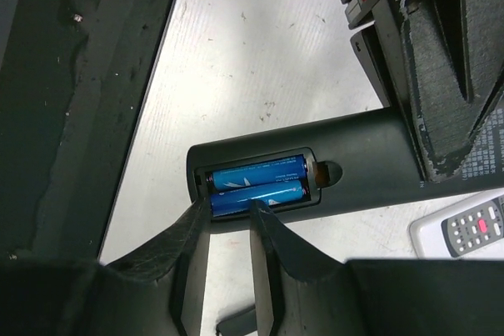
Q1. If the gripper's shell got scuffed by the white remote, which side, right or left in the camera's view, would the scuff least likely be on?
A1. Left.

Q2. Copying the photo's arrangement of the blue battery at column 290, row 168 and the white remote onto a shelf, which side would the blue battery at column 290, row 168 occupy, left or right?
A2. Left.

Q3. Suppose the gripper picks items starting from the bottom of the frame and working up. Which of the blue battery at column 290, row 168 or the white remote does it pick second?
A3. The blue battery.

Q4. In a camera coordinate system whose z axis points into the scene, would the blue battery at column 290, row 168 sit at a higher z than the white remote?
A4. No.

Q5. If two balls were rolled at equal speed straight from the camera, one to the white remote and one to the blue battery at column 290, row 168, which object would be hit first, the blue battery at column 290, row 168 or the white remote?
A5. The blue battery.

